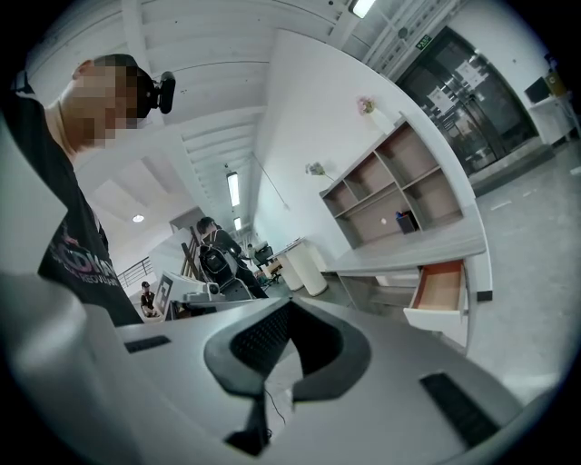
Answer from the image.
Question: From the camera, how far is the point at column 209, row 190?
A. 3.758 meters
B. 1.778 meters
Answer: B. 1.778 meters

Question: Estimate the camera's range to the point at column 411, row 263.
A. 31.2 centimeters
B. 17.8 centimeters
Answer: A. 31.2 centimeters

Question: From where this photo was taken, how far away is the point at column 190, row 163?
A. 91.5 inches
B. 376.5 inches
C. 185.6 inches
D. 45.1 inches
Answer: D. 45.1 inches

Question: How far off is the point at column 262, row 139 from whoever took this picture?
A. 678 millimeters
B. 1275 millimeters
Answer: B. 1275 millimeters

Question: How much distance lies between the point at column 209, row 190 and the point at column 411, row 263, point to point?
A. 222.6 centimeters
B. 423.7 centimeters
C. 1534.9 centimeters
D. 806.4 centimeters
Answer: A. 222.6 centimeters

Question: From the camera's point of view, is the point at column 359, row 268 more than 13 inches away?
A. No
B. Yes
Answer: B. Yes

